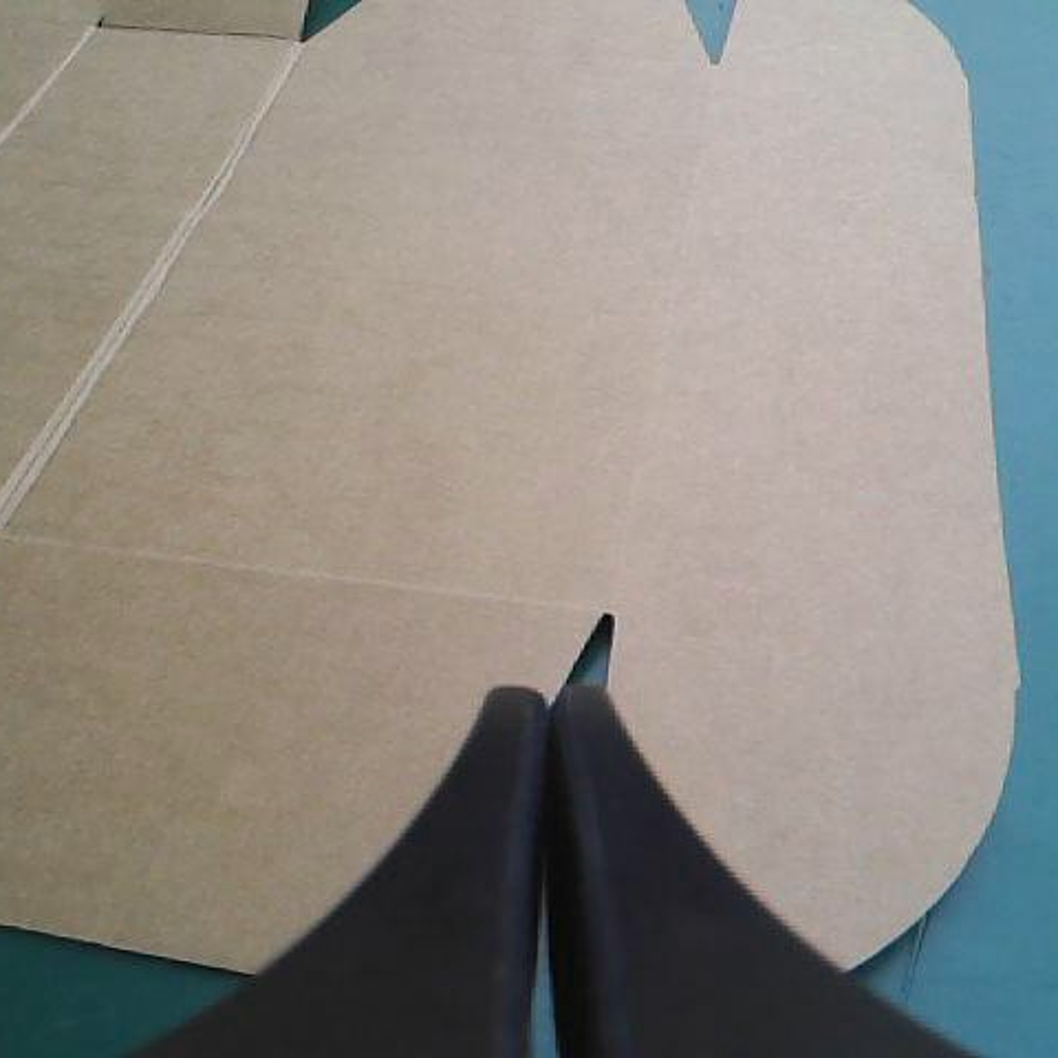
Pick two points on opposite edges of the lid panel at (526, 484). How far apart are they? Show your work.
Real span ≈ 27.6 cm
Opposite edges: (36, 484), (995, 484)
Span in the image = 995 − 36 = 959 px
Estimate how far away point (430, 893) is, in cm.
7.8
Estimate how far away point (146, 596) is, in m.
0.295
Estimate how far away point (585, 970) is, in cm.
7.2
